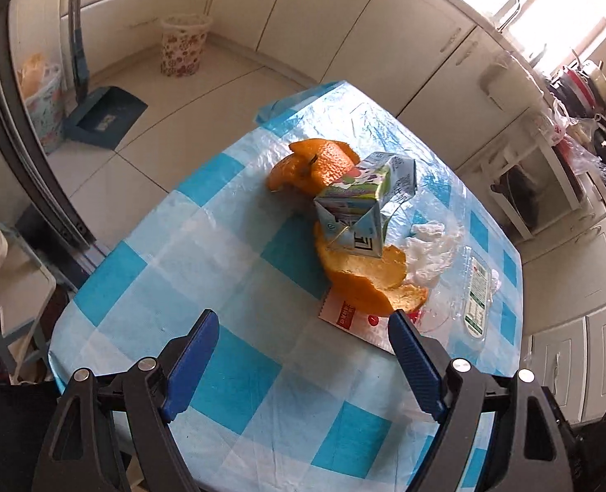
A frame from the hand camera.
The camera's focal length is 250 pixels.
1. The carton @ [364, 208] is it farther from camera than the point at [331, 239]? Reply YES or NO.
NO.
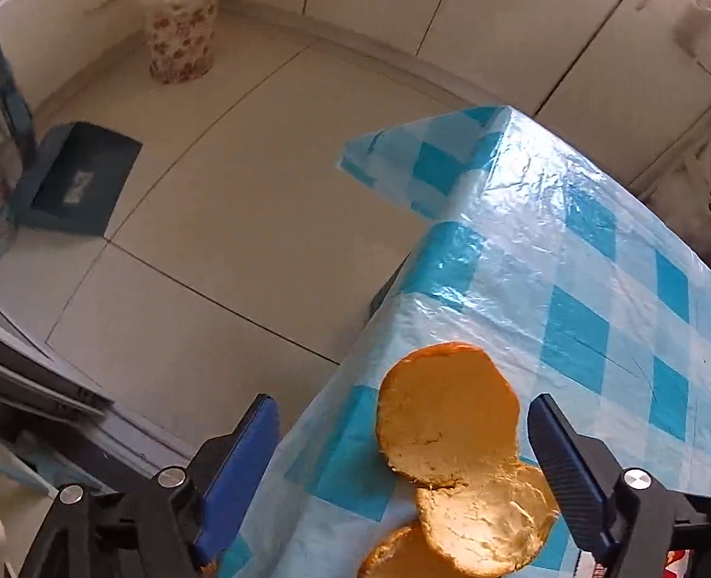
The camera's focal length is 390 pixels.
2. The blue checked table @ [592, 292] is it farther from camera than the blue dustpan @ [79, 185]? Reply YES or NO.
NO.
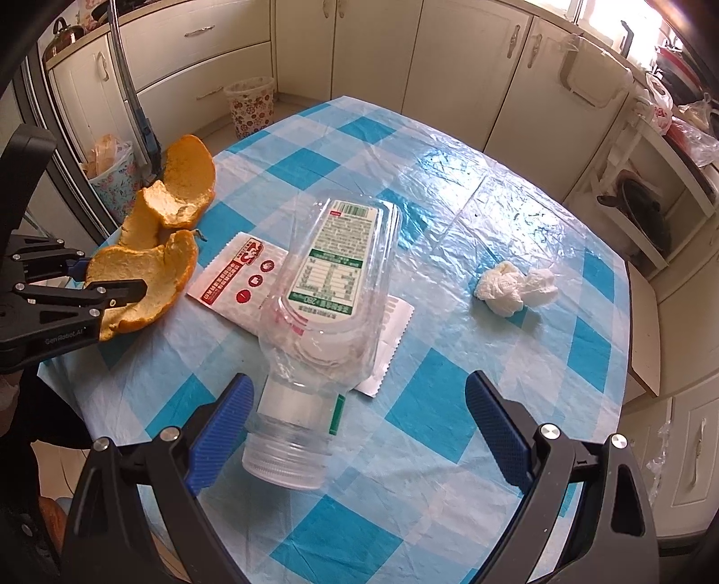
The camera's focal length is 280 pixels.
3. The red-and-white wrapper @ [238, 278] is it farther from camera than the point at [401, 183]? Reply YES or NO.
NO.
